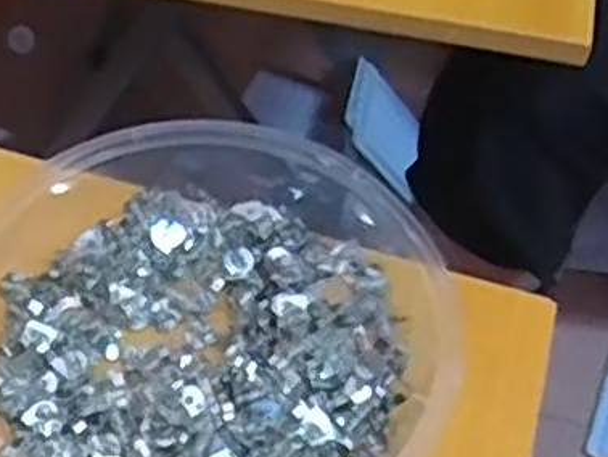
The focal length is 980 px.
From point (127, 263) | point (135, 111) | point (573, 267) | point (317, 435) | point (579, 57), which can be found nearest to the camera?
point (317, 435)

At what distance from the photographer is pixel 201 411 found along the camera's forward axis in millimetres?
357

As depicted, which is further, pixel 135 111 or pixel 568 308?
pixel 568 308

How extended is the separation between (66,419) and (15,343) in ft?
0.12

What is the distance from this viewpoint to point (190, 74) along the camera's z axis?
0.85 metres

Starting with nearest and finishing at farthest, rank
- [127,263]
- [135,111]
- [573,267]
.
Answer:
1. [127,263]
2. [135,111]
3. [573,267]

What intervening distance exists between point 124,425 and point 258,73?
0.87 metres

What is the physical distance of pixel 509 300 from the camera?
41.3cm

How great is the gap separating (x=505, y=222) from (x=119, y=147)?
0.30 meters

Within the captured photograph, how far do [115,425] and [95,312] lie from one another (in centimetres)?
5.6

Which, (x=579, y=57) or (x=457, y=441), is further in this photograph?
(x=579, y=57)

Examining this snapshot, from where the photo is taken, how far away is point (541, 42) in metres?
0.50

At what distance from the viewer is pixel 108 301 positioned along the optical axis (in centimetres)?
39.5

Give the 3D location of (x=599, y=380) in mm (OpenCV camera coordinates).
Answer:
(285, 148, 970)

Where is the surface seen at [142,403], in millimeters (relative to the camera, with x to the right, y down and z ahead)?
(-61, 66, 366)

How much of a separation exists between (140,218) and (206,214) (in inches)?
1.09

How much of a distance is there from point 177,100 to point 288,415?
55.4 centimetres

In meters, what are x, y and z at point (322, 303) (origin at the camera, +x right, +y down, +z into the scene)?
(0.007, 0.029, 0.377)

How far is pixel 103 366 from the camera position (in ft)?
1.25

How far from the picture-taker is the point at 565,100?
57.9 cm

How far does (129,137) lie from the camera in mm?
399

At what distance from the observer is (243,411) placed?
355mm

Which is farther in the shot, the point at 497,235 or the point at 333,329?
the point at 497,235
